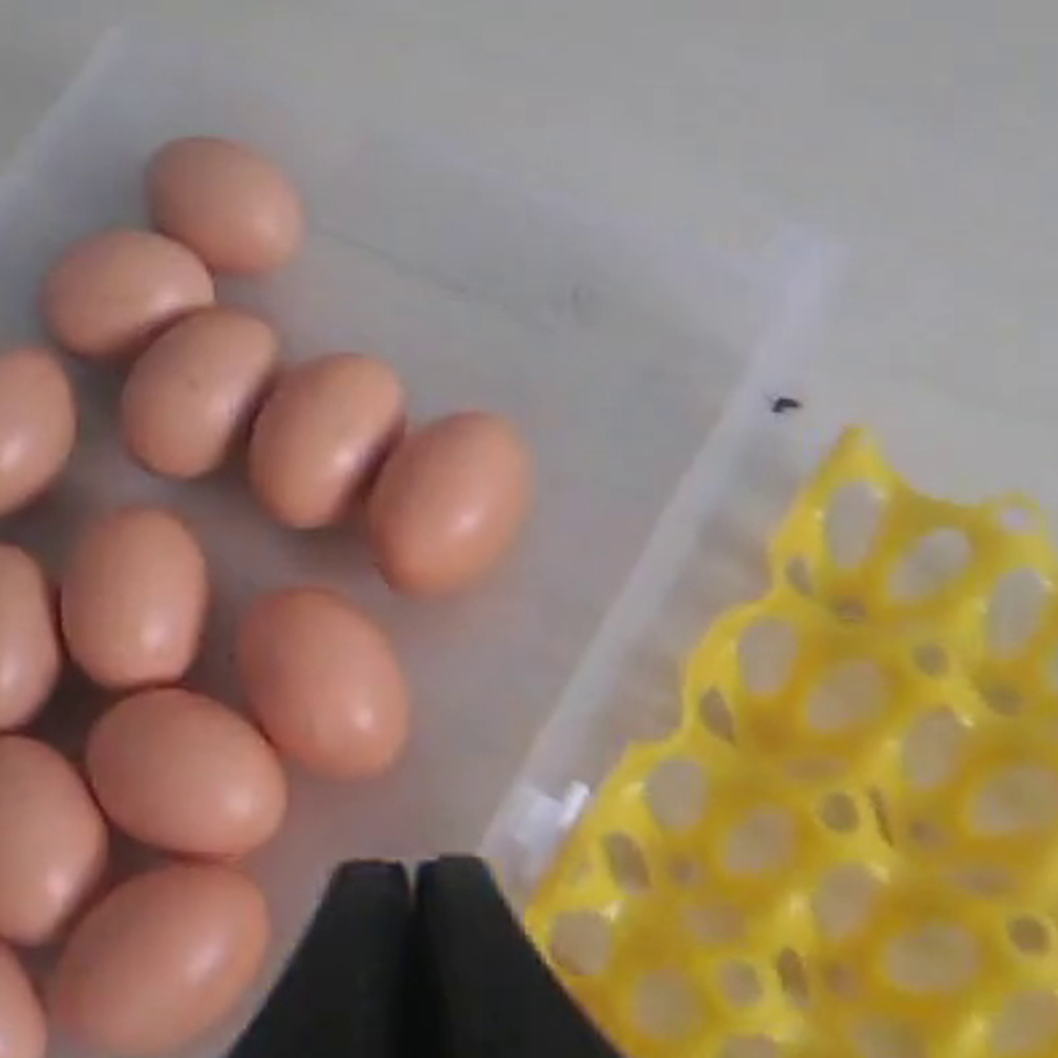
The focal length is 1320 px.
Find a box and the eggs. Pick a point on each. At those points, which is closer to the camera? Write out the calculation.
Box: pixel (665, 574), depth ~ 40.4 cm
Eggs: pixel (322, 684), depth ~ 34.8 cm
Depths: 34.8 < 40.4
Answer: eggs
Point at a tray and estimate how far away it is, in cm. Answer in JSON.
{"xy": [987, 887], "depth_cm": 32.7}
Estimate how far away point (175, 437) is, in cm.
39.2
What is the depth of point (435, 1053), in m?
0.097
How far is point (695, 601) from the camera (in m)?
0.400
